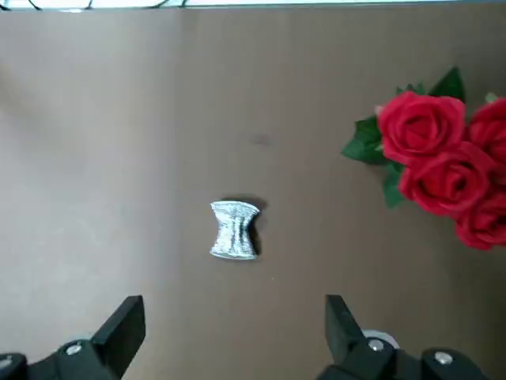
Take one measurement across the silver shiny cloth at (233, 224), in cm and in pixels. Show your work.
True size ≈ 11.4 cm
Edges: (232, 258), (235, 201)
Apparent size = √((235 − 232)² + (258 − 201)²) = 57 px
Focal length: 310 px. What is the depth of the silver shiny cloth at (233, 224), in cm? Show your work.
Depth = focal length × true size / apparent size = 310 × 11.4 / 57 = 62.0 cm
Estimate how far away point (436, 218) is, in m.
0.611
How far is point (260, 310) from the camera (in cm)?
63.8
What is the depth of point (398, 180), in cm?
35.7
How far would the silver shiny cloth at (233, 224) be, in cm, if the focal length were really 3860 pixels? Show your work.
Depth = focal length × true size / apparent size = 3860 × 11.4 / 57 = 772.0 cm
